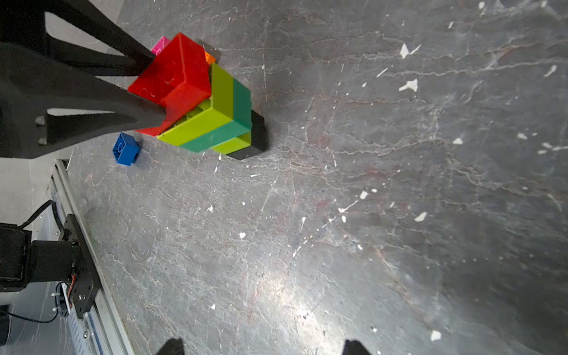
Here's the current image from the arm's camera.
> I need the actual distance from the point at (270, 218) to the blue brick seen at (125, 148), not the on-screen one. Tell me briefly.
Around 265 mm, point to point.
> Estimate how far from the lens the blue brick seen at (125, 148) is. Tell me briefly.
It's about 366 mm away.
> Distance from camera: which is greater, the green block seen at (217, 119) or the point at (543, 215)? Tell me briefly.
The green block seen at (217, 119) is farther.
